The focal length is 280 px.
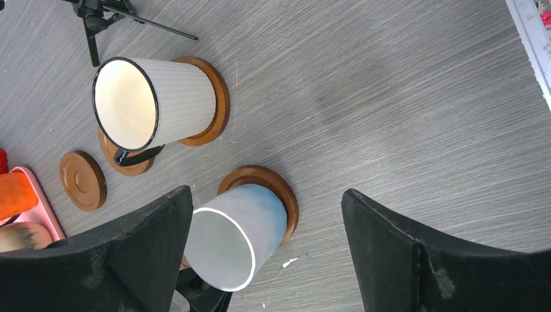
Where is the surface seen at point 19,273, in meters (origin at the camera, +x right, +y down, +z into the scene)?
(-0.043, 0.020, 0.048)

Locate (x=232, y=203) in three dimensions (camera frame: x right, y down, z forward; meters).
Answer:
(-0.038, 0.042, 0.273)

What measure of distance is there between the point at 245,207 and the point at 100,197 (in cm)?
33.3

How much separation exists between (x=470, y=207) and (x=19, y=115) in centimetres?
73.7

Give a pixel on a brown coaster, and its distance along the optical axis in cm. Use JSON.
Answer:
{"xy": [288, 194], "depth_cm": 32.1}

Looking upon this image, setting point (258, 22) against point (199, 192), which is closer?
point (258, 22)

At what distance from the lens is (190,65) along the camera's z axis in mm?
321

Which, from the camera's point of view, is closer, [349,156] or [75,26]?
[349,156]

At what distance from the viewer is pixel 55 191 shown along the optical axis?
550 mm

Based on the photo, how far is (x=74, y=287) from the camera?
60 millimetres

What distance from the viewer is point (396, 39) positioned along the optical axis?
0.248m

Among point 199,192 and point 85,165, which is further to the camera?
point 85,165

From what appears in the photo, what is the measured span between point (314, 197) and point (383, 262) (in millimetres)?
224

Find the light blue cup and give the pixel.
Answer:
[240, 234]

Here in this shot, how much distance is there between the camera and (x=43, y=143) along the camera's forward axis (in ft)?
1.722

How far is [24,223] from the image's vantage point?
566 mm

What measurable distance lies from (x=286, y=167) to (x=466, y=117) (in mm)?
180

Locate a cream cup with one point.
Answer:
[153, 104]

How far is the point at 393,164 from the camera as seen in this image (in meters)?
0.275

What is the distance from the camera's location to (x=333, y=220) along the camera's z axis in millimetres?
317
